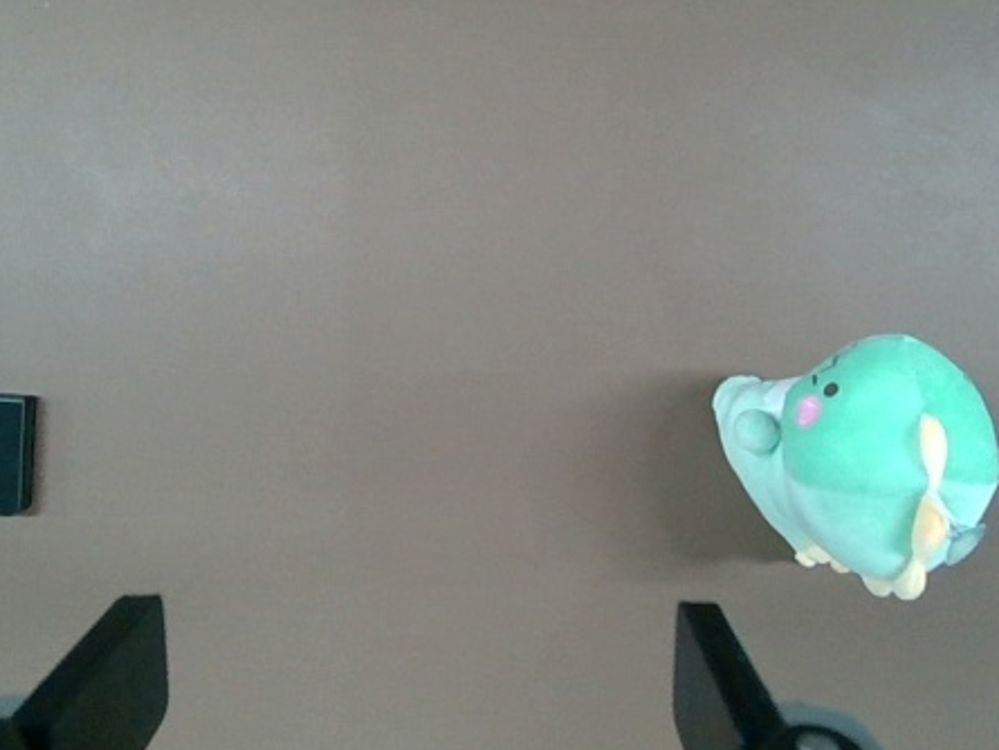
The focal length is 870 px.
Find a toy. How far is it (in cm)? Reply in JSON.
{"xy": [867, 454], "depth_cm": 42.2}
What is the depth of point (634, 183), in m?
0.598
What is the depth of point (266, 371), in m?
0.609
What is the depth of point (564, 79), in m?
0.599
